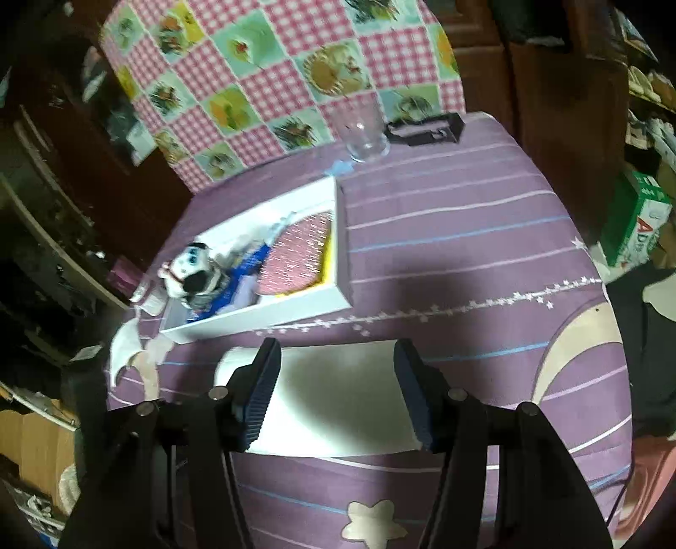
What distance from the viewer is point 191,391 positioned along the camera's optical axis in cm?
26.4

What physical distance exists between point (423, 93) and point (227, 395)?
54.4 centimetres

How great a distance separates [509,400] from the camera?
141mm

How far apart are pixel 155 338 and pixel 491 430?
1.568 feet

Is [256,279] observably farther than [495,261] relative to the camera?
Yes

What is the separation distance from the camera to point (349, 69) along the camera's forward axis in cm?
35.7

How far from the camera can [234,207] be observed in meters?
0.523

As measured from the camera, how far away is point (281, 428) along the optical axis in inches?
6.07

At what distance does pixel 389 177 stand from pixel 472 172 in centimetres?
12.2

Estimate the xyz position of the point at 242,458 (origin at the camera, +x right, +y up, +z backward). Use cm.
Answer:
(-8.7, -16.9, -19.0)

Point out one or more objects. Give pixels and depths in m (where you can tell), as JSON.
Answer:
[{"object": "counter", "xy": [444, 237], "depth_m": 0.252}, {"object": "clear glass", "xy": [363, 135]}, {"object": "paper roll", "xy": [338, 401], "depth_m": 0.153}]

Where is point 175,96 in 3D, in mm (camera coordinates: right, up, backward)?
(-367, 421, -405)

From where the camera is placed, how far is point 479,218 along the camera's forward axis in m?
0.245

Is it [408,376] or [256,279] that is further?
[256,279]

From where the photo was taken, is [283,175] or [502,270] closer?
[502,270]

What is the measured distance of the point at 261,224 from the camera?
402mm

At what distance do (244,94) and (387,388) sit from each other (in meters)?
0.566

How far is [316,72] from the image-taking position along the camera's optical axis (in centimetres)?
36.8
